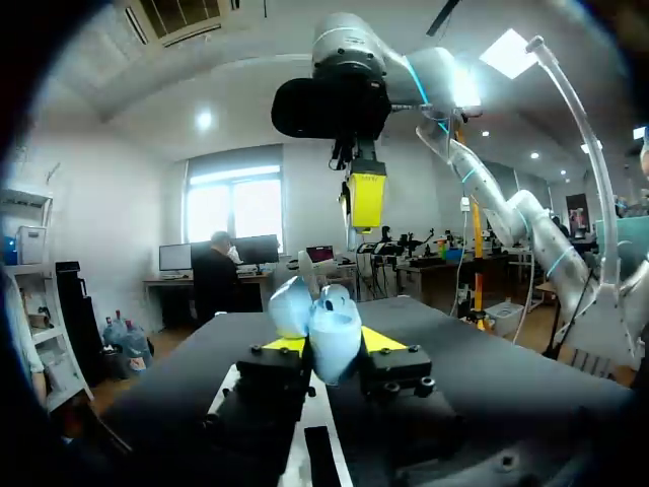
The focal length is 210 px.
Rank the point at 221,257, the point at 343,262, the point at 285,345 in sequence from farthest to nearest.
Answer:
the point at 343,262
the point at 221,257
the point at 285,345

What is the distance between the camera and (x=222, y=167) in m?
2.698

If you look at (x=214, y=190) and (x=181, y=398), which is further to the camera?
(x=214, y=190)

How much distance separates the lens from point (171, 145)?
81.56 inches

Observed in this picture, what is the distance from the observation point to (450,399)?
185 mm

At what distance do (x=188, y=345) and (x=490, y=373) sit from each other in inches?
23.35

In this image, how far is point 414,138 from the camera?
2.998m

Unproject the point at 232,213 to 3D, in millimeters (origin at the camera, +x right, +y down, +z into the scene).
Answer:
(-1438, -491, 2766)

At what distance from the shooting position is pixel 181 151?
228.2 centimetres

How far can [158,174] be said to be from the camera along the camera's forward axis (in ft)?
7.334

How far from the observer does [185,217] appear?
8.574ft

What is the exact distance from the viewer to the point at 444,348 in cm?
31.9

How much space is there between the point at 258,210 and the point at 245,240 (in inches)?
23.69

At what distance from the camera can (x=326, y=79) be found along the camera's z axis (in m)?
0.153

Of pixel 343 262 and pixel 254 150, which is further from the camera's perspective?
pixel 254 150

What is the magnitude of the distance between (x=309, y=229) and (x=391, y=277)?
1.280 metres

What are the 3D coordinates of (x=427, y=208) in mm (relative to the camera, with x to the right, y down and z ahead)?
(1420, -603, 2994)

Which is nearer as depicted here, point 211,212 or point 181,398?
point 181,398

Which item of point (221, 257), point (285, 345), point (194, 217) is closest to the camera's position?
point (285, 345)

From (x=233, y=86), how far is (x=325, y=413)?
2.434m

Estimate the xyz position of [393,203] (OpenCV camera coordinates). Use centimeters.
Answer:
(86.2, -64.3, 294.6)

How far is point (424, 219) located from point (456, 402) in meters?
3.115

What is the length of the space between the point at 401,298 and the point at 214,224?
2.856 m
